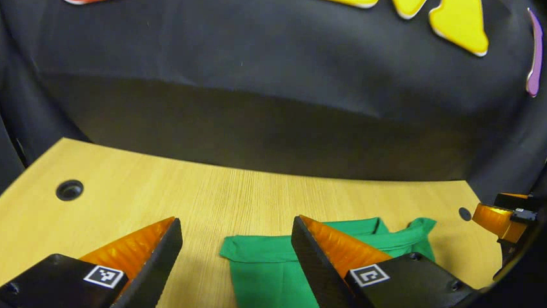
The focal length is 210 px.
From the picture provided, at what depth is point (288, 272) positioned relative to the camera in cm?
21.6

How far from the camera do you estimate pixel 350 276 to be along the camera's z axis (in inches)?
2.75

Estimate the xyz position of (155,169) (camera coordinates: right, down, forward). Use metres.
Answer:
(-0.191, 0.031, 0.296)

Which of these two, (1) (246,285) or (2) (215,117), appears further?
(2) (215,117)

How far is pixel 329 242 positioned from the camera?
0.11 meters

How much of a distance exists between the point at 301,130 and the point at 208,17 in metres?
0.20

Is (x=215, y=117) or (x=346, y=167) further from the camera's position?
(x=346, y=167)

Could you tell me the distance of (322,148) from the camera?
0.956ft

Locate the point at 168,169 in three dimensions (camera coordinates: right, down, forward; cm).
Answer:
(-16.8, 3.0, 30.1)

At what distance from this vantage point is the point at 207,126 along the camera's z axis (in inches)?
10.44

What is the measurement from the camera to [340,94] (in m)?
0.23

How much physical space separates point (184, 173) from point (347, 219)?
272 millimetres

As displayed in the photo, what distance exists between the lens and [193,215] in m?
0.25

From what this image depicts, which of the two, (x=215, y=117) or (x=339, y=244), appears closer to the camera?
(x=339, y=244)

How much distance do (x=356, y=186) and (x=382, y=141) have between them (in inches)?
4.69

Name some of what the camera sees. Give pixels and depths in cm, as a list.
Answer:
- wooden table (135,201): 24.0 cm
- green shirt (270,298): 18.2 cm

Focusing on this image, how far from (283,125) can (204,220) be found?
0.578 ft

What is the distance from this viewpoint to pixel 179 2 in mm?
161
